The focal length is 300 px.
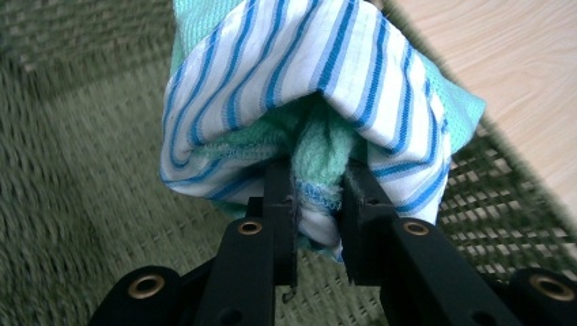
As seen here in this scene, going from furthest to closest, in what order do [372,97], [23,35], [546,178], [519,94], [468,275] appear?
[519,94] → [546,178] → [23,35] → [372,97] → [468,275]

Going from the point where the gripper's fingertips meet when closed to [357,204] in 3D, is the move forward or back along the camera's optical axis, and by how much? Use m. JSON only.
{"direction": "back", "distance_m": 0.036}

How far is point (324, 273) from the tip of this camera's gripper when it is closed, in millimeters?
158

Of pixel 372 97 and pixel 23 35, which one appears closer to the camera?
pixel 372 97

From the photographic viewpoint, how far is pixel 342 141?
0.092m

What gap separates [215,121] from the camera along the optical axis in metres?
0.086

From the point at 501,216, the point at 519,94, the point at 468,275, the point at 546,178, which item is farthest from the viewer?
the point at 519,94

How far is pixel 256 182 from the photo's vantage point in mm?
110

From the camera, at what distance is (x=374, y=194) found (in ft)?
0.261

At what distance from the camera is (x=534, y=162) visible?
0.306 meters

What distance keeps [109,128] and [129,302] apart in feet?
0.836

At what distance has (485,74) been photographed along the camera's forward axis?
0.336m

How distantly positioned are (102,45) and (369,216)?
1.028ft

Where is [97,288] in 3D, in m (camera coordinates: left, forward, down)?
(0.138, 0.212, 0.091)

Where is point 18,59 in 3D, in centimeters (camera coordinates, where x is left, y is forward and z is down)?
(23.4, 25.5, -9.1)

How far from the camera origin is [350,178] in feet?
0.289

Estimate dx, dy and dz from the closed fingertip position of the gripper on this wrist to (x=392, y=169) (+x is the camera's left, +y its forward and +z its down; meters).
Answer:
(-0.022, -0.023, -0.006)

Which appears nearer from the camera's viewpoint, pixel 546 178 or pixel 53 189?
pixel 53 189

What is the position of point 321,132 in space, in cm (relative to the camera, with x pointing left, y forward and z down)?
(-1.1, 9.4, -1.0)

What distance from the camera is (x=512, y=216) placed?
186mm

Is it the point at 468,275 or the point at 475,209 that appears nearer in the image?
the point at 468,275

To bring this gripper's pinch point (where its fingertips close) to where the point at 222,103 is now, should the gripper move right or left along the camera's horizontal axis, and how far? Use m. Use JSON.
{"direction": "left", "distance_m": 0.029}

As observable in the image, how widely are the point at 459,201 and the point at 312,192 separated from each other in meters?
0.181

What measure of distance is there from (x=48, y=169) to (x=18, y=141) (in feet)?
0.091

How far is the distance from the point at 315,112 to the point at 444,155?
0.043 meters

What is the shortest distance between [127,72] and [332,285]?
272 mm

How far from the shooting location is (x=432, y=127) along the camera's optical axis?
0.089m
